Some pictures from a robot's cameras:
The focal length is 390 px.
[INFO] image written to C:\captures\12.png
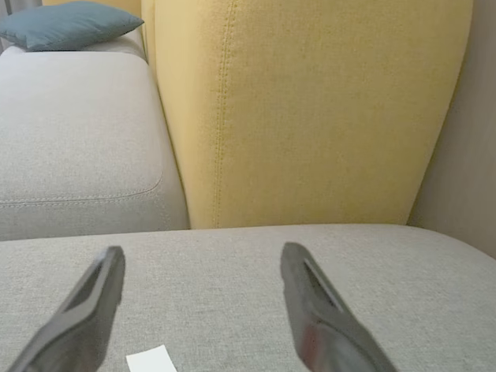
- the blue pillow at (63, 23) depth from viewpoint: 56.0 inches.
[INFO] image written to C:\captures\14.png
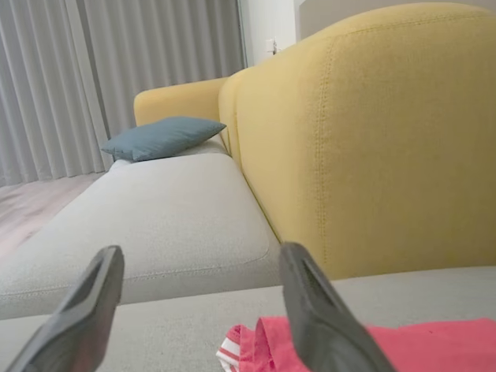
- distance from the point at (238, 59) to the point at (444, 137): 132.6 inches.
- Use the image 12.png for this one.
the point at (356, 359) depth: 2.8 inches.
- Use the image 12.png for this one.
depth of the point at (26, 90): 32.2 inches.
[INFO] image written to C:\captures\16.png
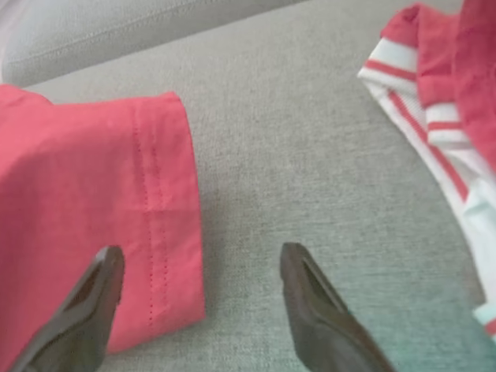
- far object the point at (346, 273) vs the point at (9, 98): The point at (9, 98).
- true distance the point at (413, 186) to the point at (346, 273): 1.7 inches.
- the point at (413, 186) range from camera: 6.0 inches.
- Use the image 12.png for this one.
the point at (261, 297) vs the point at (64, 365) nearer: The point at (64, 365).
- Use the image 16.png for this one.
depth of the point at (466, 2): 5.7 inches.
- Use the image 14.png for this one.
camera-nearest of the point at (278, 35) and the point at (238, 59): The point at (278, 35).
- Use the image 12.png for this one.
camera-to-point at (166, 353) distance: 8.9 inches.
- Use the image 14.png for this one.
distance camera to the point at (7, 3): 132.2 inches.
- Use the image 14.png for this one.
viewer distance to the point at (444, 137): 21.2 inches.
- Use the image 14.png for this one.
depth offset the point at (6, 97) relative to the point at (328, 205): 115.9 inches.
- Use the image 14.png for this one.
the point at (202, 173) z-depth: 48.1 inches.
